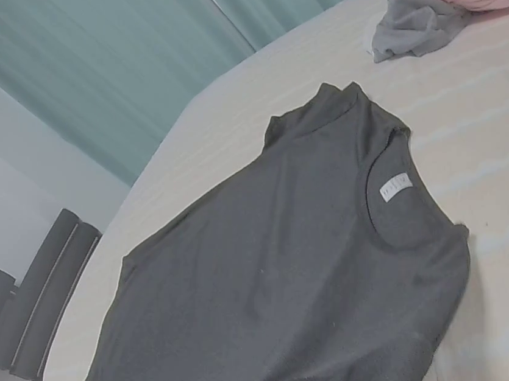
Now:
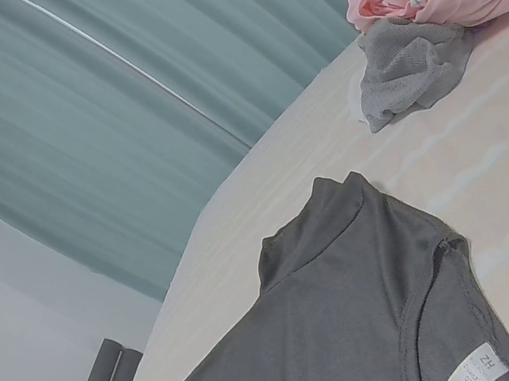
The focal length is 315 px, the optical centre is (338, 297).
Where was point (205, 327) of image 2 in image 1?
[199, 181]
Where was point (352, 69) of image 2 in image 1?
[373, 9]
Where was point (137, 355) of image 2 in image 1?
[92, 228]
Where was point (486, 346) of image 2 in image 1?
[404, 174]
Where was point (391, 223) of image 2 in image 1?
[370, 117]
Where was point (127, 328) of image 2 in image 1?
[88, 204]
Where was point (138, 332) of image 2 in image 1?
[98, 209]
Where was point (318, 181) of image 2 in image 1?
[324, 85]
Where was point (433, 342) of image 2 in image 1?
[377, 174]
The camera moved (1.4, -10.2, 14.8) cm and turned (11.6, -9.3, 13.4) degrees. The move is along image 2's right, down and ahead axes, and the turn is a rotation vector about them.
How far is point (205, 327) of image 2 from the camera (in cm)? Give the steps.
Same point in image 1: (199, 181)
Lens distortion: too large to triangulate
Depth by eye ≈ 52.6 cm
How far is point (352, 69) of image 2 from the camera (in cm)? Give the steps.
Same point in image 1: (373, 9)
Lens distortion: too large to triangulate
Depth by eye ≈ 66.9 cm
